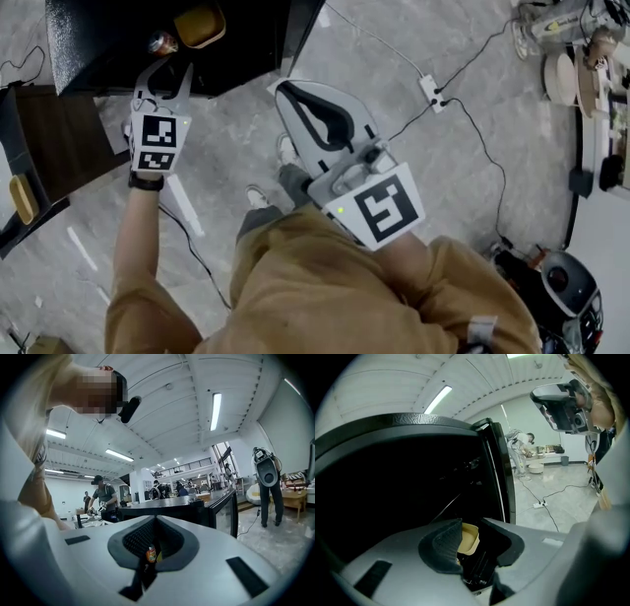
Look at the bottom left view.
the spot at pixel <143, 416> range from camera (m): 1.50
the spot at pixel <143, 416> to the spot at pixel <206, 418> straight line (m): 1.79
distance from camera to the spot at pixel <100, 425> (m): 1.42
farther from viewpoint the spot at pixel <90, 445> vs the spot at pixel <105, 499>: spot at pixel <90, 445>
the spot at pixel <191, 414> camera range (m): 1.52
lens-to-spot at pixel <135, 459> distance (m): 3.60
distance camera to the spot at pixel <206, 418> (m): 1.59
